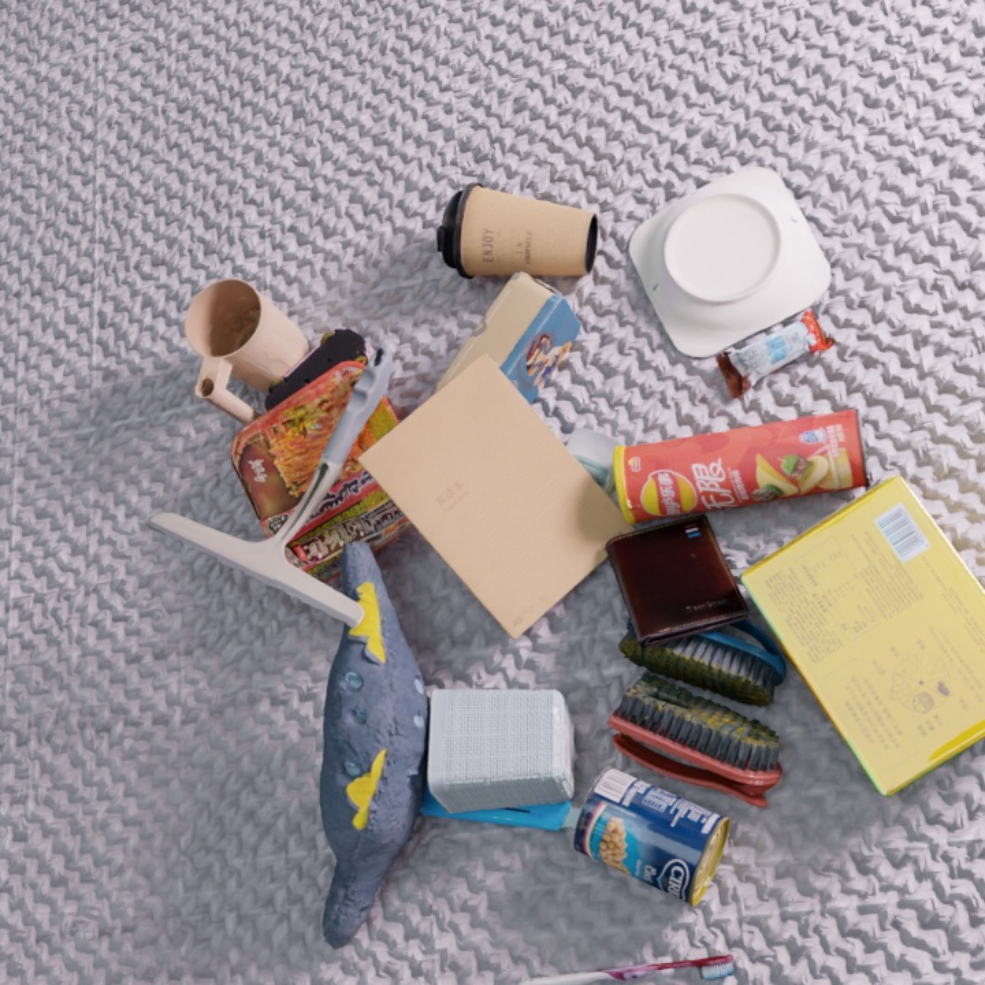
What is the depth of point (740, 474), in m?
1.056
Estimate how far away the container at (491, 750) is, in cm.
106.5
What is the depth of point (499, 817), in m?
1.086
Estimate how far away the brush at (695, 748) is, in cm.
104.7
